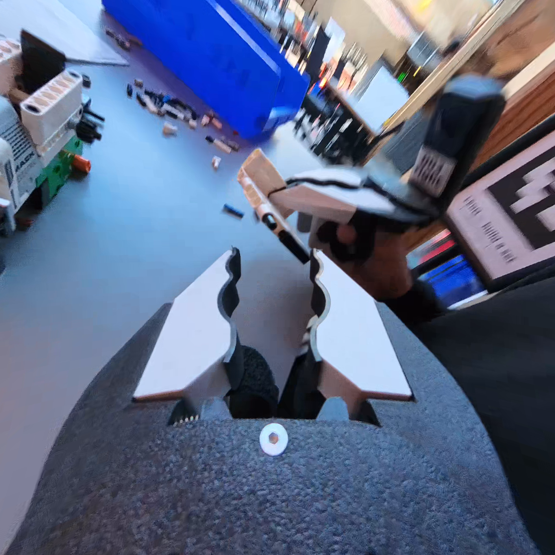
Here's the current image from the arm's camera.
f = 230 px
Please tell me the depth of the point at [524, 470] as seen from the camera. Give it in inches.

Approx. 4.5in.

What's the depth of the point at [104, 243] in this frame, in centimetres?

Approx. 15.8cm.

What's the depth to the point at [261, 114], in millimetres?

Approx. 354mm.

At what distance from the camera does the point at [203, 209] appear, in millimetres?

Approx. 235mm.

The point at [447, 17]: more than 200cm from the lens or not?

Yes.

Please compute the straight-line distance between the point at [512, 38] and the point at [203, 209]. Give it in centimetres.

Approx. 704.2cm.

